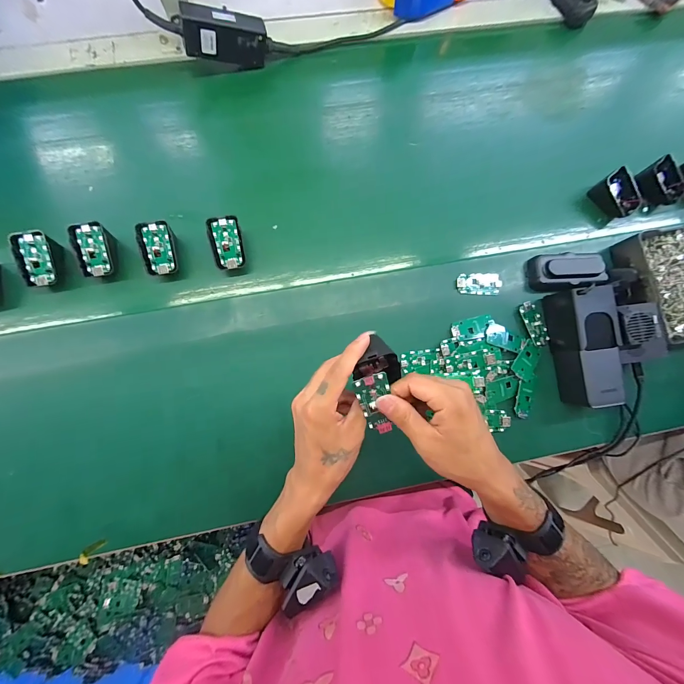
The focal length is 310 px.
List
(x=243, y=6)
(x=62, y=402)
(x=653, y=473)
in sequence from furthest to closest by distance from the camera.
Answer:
(x=653, y=473)
(x=243, y=6)
(x=62, y=402)

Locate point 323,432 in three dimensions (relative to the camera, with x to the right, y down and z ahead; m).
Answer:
(-0.016, 0.080, 0.271)

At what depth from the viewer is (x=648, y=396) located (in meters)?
0.43

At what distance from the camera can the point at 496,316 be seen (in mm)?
444

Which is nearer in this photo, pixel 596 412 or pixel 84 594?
pixel 596 412

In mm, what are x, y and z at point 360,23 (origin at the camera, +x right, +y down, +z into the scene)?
(31, -523, 503)

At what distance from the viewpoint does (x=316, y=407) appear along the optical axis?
26.7 centimetres

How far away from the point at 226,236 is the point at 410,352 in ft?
0.98

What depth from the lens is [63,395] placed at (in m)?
0.40

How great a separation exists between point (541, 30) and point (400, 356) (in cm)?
67.0

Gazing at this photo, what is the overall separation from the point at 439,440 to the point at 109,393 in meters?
0.42

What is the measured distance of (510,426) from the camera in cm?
42.4

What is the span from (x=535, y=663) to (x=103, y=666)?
88.4 cm

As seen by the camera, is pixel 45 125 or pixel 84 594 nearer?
pixel 45 125

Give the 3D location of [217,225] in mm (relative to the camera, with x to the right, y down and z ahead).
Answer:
(-168, -157, 414)

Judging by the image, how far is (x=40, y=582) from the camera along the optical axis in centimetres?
65.5

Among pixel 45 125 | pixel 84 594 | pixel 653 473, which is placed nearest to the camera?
pixel 45 125

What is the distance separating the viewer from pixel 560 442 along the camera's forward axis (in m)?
0.43

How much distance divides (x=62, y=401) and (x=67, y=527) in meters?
0.15

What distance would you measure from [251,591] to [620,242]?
0.65 m

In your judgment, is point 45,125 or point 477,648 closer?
point 477,648

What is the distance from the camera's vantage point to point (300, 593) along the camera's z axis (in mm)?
290

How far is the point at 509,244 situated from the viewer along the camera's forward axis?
0.47 m
